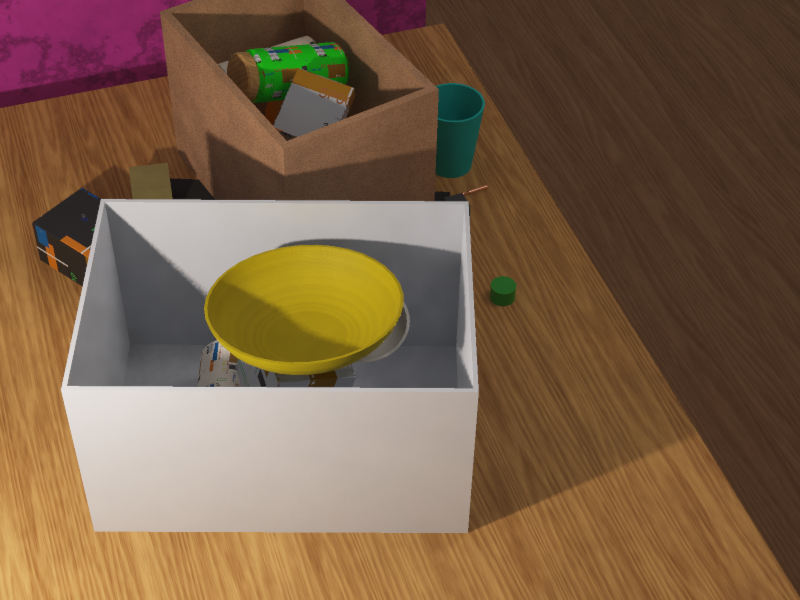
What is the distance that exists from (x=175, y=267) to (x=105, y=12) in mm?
614

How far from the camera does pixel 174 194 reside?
6.059 ft

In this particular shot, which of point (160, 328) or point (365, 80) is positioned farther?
point (365, 80)

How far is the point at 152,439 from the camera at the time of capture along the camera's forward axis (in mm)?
1383

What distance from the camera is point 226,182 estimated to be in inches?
69.96

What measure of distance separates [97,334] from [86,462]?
139mm

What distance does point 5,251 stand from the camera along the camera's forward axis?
177.3cm

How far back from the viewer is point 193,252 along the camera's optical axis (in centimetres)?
156.2

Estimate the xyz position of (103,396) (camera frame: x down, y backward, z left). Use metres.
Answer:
(0.088, -1.338, 0.271)

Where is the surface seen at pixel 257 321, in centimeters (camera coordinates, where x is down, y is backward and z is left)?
(2.2, -148.8, 14.5)

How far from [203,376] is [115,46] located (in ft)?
2.345

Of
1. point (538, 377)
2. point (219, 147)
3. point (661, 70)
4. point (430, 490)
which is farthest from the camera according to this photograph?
point (661, 70)

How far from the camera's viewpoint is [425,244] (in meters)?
1.555

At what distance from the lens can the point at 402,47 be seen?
207.3 cm

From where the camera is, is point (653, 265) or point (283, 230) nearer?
point (283, 230)

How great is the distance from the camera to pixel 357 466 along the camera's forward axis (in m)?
1.414

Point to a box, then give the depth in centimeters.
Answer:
[312,104], 169.1 centimeters

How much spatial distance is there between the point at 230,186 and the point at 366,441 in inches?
19.71

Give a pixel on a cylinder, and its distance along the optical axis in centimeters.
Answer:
[503, 291], 170.7 centimeters
